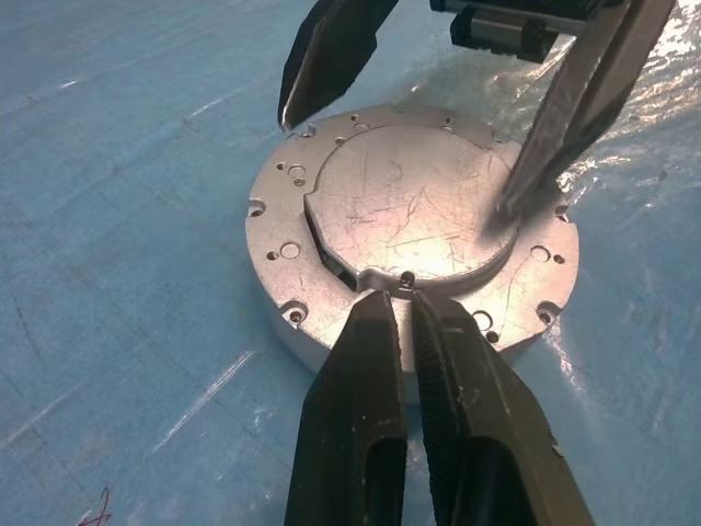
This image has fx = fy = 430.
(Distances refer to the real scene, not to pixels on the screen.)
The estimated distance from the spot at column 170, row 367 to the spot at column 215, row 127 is 11.9 cm.
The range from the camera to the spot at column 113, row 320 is 14.4 cm.
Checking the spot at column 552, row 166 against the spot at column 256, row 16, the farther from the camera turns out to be the spot at column 256, row 16.
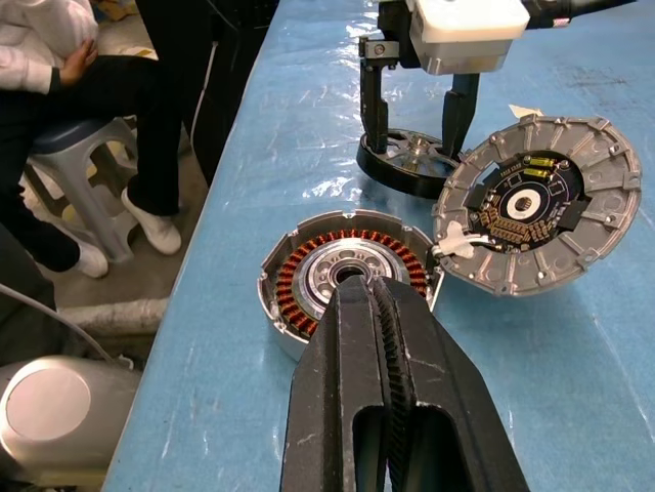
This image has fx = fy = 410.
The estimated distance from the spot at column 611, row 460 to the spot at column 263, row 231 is 21.7 cm.
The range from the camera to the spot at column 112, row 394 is 35.1 cm.
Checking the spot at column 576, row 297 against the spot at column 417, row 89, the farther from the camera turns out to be the spot at column 417, row 89.
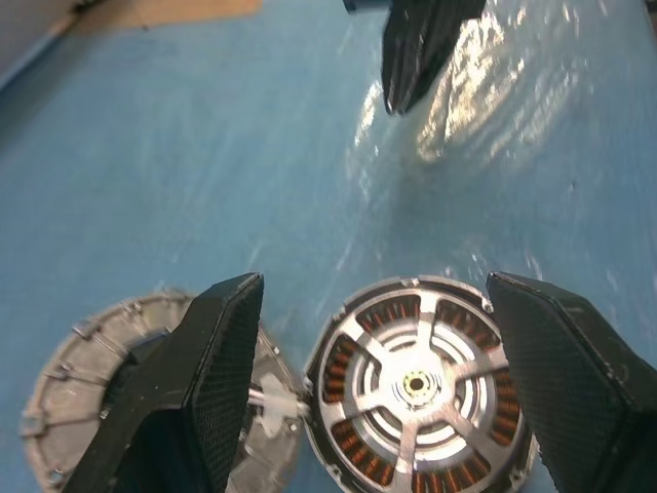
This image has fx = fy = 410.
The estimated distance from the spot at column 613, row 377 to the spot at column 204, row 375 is 6.4 cm.
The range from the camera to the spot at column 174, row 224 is 29.8 cm.
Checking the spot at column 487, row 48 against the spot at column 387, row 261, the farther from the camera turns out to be the spot at column 487, row 48.
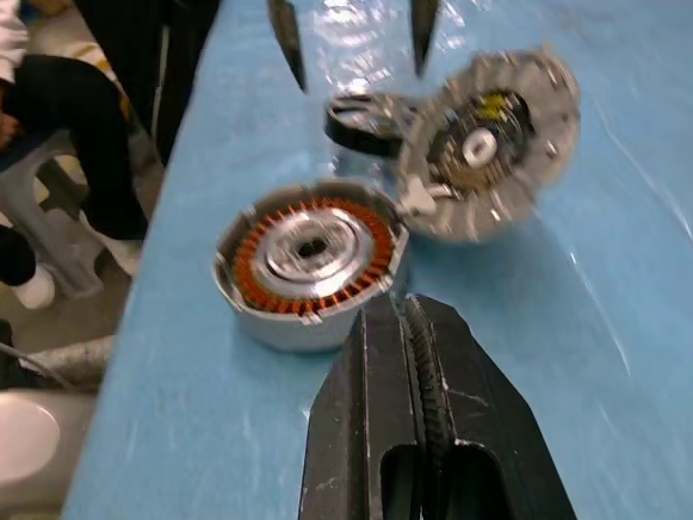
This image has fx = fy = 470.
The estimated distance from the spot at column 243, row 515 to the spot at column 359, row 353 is 13.4 cm.
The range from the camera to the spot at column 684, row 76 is 35.1 cm.
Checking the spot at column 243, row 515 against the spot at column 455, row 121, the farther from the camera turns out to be the spot at column 455, row 121.
